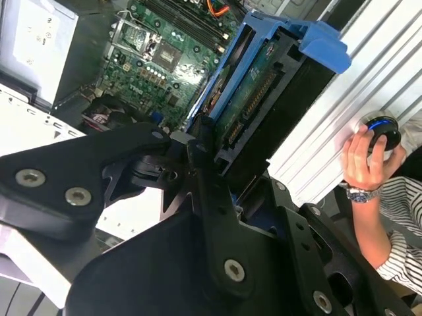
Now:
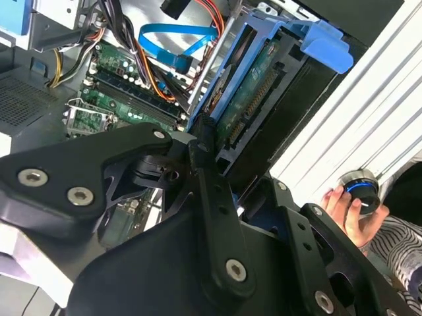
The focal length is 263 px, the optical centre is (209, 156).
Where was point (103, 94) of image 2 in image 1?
[150, 11]
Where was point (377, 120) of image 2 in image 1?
[403, 58]
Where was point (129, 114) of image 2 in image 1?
[173, 33]
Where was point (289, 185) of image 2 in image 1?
[312, 125]
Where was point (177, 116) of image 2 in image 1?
[220, 34]
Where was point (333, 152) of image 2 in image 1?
[358, 90]
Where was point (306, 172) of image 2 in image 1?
[331, 111]
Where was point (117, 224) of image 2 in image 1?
hidden
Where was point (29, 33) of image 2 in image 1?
out of view
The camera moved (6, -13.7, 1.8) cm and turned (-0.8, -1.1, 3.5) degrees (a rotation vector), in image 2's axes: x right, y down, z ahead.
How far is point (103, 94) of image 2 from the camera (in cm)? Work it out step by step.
Same point in image 1: (150, 11)
Lens distortion: small
Corrected for the turn = (150, 11) rotated by (0.8, 1.1, -3.5) degrees = (146, 11)
Shift in y = 11 - 94 = -83 px
Pixels from centre = 11 - 156 = -145 px
Depth = (focal length · move down - pixels from centre · move ahead) / shift = (263 · (-13.7) - (-145) · 1.8) / (-83) = (-3603.1 - (-261)) / (-83) = -3342.1 / (-83) = 40.3 cm
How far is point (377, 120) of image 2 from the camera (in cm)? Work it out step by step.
Same point in image 1: (403, 58)
Lens distortion: small
Corrected for the turn = (403, 58) rotated by (0.8, 1.1, -3.5) degrees = (405, 40)
Shift in y = 40 - 120 = -80 px
Pixels from centre = 40 - 156 = -116 px
Depth = (focal length · move down - pixels from centre · move ahead) / shift = (263 · (-13.7) - (-116) · 1.8) / (-80) = (-3603.1 - (-208.8)) / (-80) = -3394.3 / (-80) = 42.4 cm
